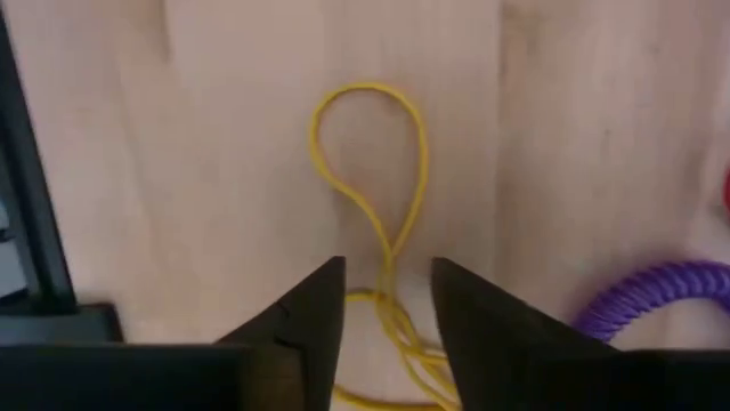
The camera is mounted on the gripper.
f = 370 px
Of the spot at (x=243, y=231) and the spot at (x=631, y=225), the camera is closer to the spot at (x=631, y=225).
The camera sees the spot at (x=394, y=42) at a depth of 3.7 inches.
Of the spot at (x=278, y=337) and the spot at (x=213, y=17), the one nearer the lens is the spot at (x=278, y=337).
The spot at (x=541, y=42) sits 3.5 inches from the camera.
